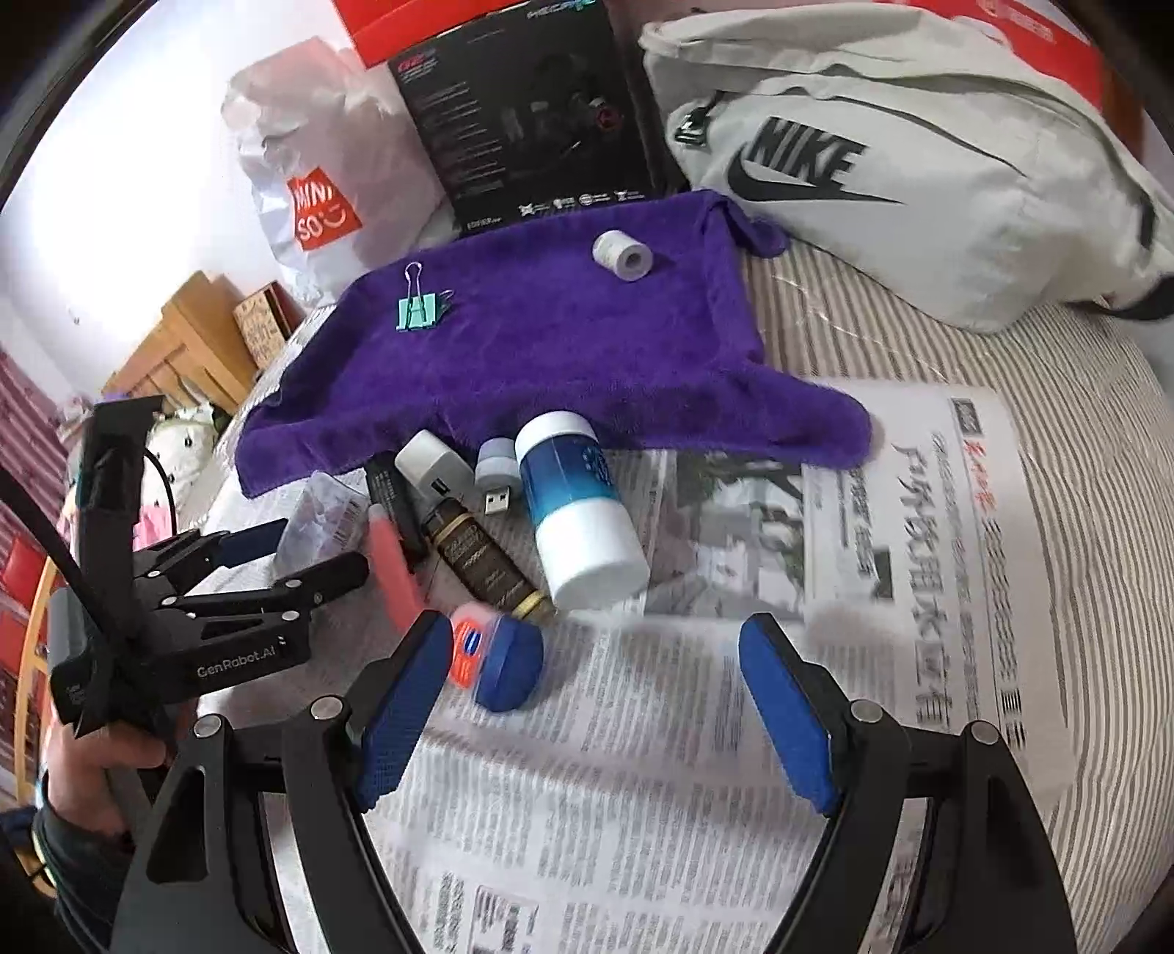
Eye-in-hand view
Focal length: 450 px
In image terms, the vertical direction the roll at (625, 256) must move to reach the white-capped blue bottle at (588, 544) is down.
toward the roll at (625, 256), the camera-relative depth direction for the white-capped blue bottle at (588, 544): farther
